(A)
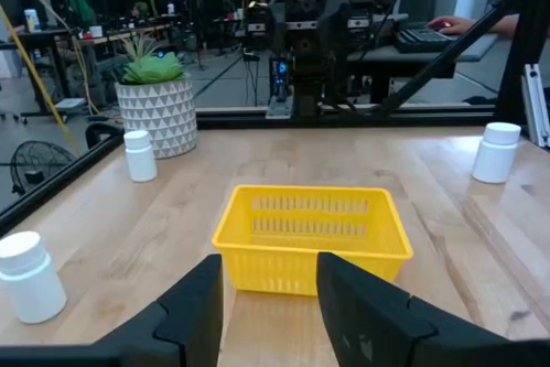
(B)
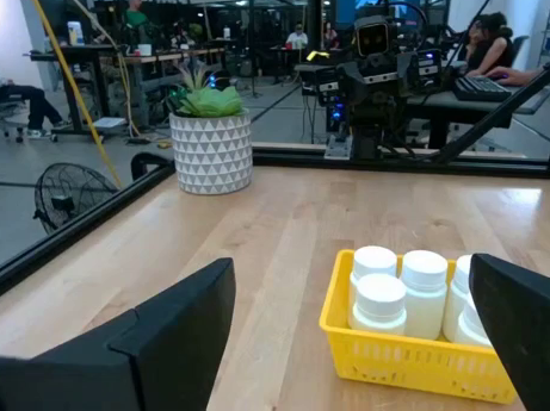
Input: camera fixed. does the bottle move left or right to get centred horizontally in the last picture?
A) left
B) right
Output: A) left
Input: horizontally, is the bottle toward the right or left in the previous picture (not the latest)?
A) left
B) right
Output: A) left
